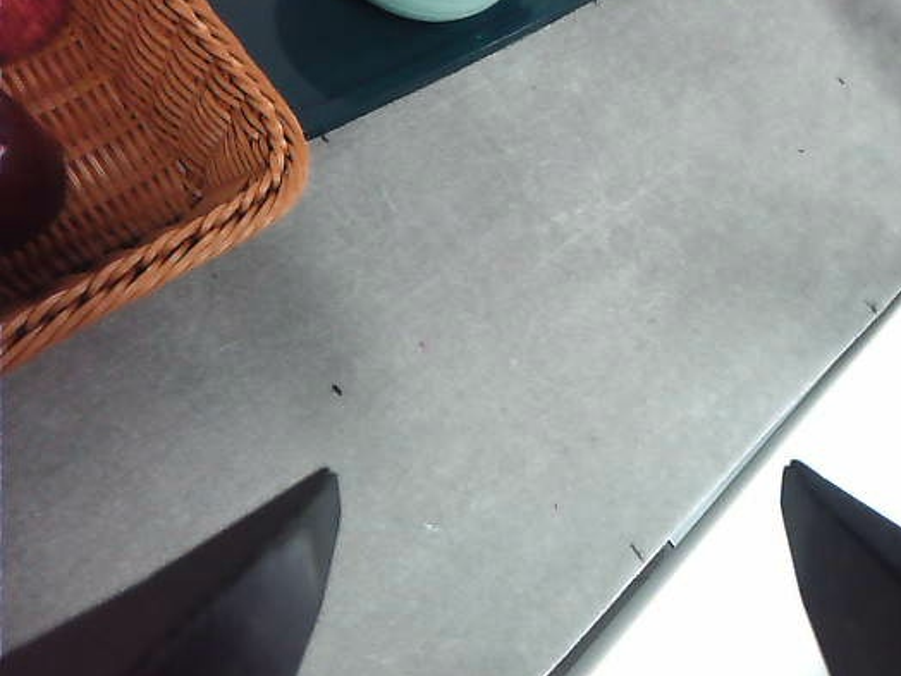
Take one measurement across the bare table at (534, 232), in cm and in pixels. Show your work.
Actual span ~ 25.2 cm
Edges: (419, 93), (730, 470)
Span in pixels = sqrt((730 - 419)**2 + (470 - 93)**2) = 489 px
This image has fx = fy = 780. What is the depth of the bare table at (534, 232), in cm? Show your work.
Depth = focal length * actual span / span in pixels = 780 * 25.2 / 489 = 40.2 cm
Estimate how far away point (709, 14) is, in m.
0.500
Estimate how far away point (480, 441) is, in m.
0.359
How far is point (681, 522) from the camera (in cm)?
38.5
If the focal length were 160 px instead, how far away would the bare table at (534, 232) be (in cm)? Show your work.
Depth = focal length * actual span / span in pixels = 160 * 25.2 / 489 = 8.2 cm
